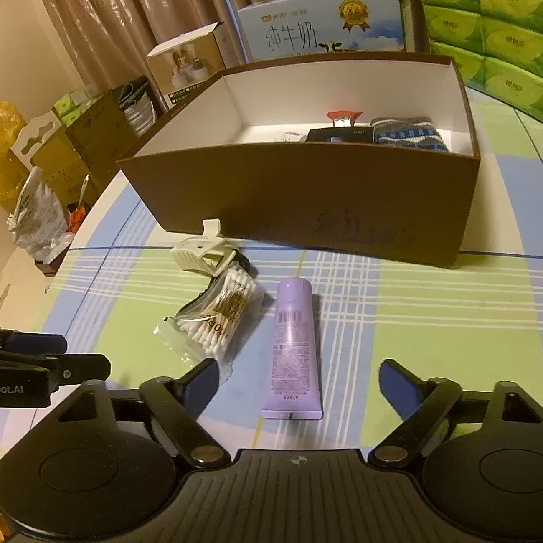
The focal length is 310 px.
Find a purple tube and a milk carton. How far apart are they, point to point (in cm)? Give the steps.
Purple tube: pixel (295, 346), depth ≈ 23.1 cm
Milk carton: pixel (320, 29), depth ≈ 36.5 cm
Difference across the image ≈ 45.4 cm
Depth difference = 36.5 − 23.1 = 13.4 cm
Total distance = √(difference across the image² + depth difference²) = √(45.4² + 13.4²) = 47.3 cm
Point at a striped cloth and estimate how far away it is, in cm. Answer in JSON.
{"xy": [407, 133], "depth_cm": 33.1}
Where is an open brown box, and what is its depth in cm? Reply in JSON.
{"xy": [299, 196], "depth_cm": 24.5}
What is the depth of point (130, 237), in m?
0.389
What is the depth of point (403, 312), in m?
0.246
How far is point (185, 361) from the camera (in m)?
0.263
